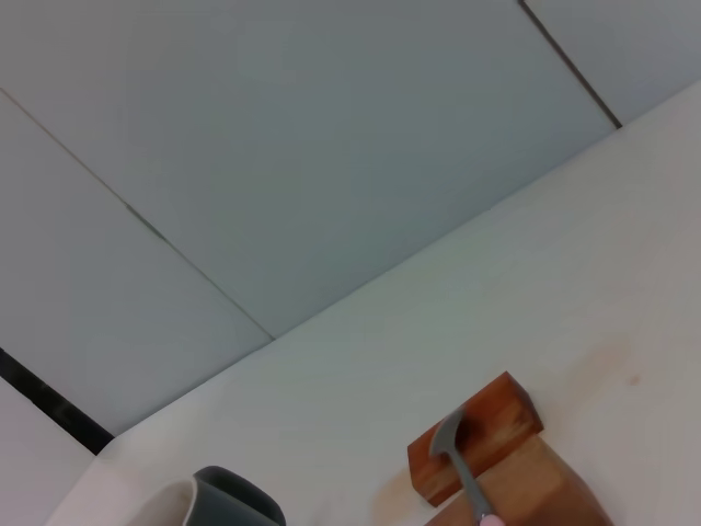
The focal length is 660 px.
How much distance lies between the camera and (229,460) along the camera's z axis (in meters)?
0.525

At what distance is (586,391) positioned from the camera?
274 millimetres

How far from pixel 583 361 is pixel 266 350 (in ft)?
1.488

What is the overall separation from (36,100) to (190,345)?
30.2 centimetres

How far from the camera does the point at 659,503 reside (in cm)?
20.9

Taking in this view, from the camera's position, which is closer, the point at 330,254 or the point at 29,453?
the point at 330,254

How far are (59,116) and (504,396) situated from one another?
0.506 m

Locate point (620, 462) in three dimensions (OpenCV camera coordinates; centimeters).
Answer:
(9.1, 6.9, 23.3)

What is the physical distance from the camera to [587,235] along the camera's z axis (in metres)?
0.376

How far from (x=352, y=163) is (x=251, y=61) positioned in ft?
0.366

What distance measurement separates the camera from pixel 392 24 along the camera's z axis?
472 mm

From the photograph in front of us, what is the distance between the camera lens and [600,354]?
0.286 m

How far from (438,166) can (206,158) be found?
8.20 inches

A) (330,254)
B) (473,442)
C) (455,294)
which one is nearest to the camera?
(473,442)

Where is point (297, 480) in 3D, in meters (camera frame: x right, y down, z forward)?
(-0.037, 0.132, 0.407)

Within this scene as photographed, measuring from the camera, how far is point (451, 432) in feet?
0.916

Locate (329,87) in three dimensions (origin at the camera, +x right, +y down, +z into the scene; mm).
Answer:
(-22, -137, 513)

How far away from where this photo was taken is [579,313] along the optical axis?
0.322 m

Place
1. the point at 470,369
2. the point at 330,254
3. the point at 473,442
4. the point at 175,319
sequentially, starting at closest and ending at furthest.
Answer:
the point at 473,442 < the point at 470,369 < the point at 330,254 < the point at 175,319

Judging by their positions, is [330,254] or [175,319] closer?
[330,254]

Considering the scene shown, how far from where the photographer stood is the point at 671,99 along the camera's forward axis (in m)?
0.440

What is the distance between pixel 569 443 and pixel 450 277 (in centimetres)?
22.5

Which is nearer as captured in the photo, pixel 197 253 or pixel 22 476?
pixel 197 253
